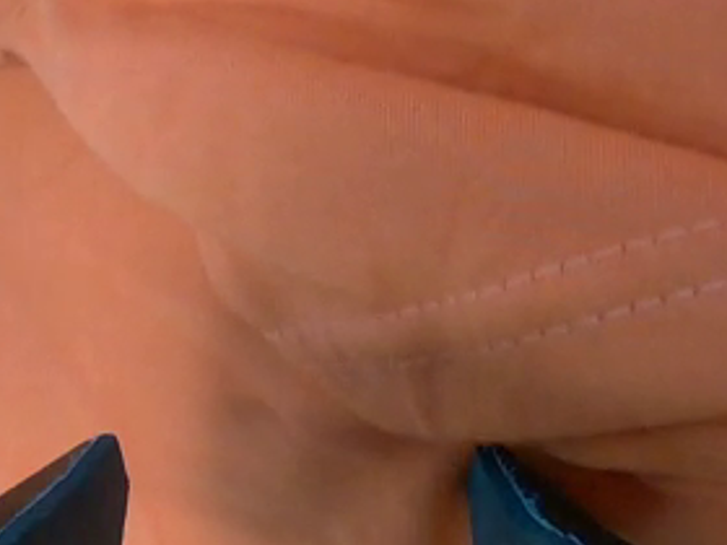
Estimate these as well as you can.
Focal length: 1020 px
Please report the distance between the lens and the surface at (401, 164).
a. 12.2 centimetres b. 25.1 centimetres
a
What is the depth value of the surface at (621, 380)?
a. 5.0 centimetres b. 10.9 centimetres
b
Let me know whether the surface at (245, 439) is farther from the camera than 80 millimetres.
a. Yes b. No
a
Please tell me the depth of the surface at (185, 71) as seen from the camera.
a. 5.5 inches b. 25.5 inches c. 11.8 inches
a
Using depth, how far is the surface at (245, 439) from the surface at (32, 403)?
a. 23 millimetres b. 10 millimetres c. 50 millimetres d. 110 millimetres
c
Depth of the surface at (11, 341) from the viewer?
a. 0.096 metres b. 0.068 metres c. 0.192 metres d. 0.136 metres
c
